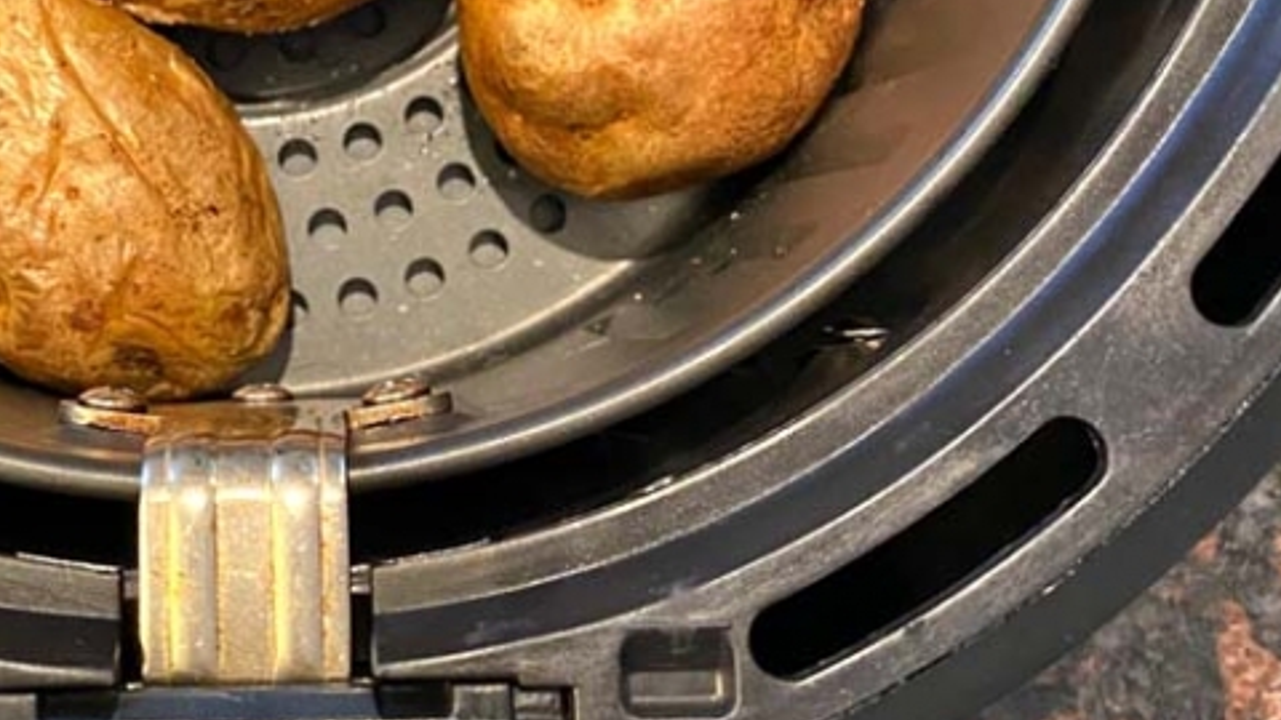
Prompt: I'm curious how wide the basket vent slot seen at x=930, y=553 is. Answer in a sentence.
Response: A gripper closing on the basket vent slot seen at x=930, y=553 needs an opening of about 1.0 cm.

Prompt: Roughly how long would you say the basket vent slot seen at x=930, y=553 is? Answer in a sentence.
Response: The overall length of the basket vent slot seen at x=930, y=553 works out to 4.7 cm.

